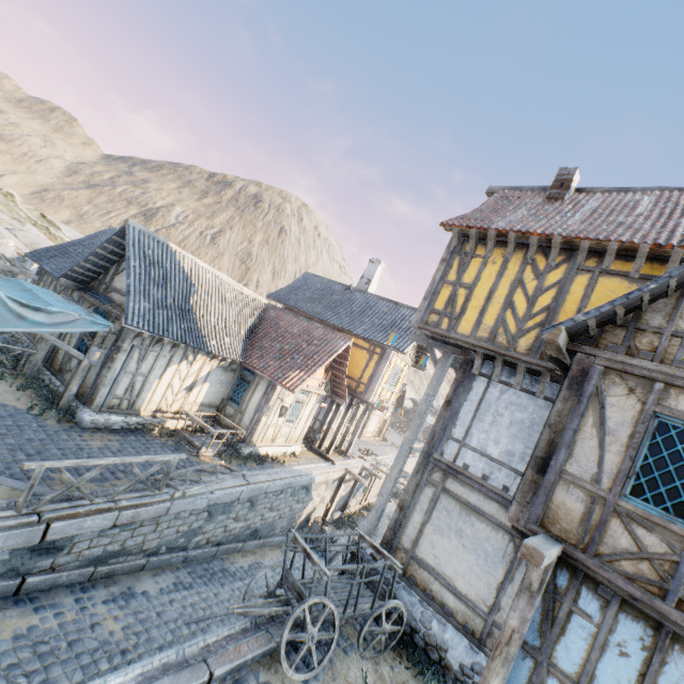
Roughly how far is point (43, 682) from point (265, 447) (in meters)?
9.77

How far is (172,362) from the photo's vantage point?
12547 millimetres

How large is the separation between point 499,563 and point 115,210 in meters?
86.7

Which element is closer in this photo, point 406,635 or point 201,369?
point 406,635

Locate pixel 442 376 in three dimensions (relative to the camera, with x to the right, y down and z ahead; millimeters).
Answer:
(2863, 985, 9695)

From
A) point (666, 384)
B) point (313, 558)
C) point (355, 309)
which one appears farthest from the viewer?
point (355, 309)

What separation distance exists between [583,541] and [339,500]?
16.5m

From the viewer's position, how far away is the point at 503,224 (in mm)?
8906

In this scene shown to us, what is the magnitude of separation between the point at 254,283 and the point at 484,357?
231 feet

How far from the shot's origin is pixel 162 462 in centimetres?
845

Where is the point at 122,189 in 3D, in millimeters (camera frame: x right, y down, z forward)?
(-49770, -34512, 77500)

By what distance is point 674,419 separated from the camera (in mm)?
4824

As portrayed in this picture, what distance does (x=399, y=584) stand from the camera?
8.21 meters

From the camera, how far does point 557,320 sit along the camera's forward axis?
773cm

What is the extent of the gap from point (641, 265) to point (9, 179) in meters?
92.5

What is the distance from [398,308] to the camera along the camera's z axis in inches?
817

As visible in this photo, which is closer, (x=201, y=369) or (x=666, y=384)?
(x=666, y=384)

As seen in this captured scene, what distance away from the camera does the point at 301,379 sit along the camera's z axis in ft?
45.3

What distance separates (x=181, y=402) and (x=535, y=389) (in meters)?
12.3

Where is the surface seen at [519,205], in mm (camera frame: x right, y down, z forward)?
(5325, -4078, 10234)

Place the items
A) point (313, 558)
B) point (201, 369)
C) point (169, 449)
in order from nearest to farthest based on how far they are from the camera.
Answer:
point (313, 558), point (169, 449), point (201, 369)

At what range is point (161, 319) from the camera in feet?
37.8

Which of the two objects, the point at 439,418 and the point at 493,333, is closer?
the point at 493,333
